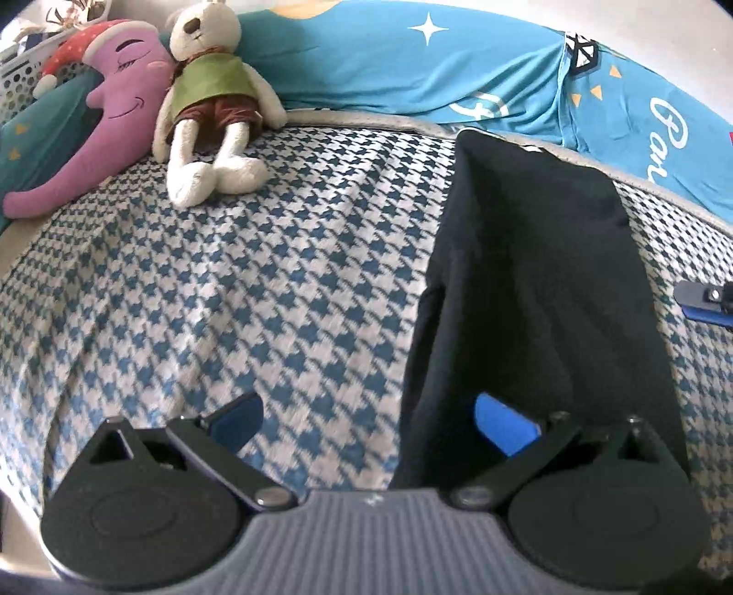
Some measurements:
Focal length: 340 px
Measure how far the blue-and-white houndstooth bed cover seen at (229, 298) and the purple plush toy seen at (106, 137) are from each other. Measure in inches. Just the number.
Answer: 13.1
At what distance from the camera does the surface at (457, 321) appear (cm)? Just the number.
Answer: 17.5
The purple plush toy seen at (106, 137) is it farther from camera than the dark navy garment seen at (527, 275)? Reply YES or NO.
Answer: YES
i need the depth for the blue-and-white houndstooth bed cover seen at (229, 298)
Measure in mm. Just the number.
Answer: 223
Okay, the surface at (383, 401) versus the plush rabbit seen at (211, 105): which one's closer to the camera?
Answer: surface at (383, 401)
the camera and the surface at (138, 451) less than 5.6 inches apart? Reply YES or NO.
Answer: YES
